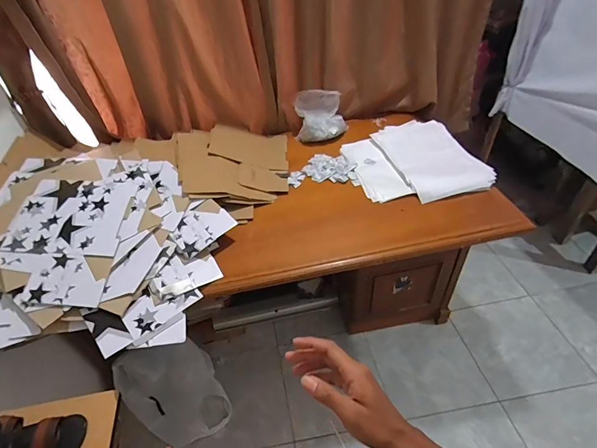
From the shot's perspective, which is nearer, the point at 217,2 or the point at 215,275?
the point at 215,275

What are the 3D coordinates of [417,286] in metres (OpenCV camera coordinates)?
(0.473, 0.251, 1.476)

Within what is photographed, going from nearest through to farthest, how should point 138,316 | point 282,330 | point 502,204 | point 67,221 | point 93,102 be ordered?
1. point 138,316
2. point 67,221
3. point 502,204
4. point 93,102
5. point 282,330

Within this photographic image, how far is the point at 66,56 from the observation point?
3.940 feet

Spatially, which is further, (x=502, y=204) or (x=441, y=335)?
(x=441, y=335)

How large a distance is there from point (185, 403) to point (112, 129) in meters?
1.25

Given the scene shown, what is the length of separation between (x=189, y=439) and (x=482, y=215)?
136.0cm

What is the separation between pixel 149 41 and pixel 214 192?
0.62 m

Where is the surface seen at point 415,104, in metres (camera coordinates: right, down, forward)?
(0.490, -0.512, 1.563)

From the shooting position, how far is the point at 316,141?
1482mm

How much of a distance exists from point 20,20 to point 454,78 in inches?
64.69

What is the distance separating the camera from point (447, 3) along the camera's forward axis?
1365 mm

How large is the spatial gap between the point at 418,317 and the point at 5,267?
1577 millimetres

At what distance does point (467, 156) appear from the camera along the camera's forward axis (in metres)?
1.31

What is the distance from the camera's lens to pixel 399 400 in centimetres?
145.4

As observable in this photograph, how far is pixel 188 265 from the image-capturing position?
1013 mm

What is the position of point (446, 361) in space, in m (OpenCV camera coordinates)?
(0.634, 0.600, 1.604)

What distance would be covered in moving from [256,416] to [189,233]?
92.1 cm

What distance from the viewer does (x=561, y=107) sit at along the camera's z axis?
4.385ft

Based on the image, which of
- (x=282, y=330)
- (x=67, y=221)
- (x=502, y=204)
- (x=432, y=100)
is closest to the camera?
(x=67, y=221)

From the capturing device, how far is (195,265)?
1.02m

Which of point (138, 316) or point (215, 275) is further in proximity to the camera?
point (215, 275)

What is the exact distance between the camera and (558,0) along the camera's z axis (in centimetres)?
134.3
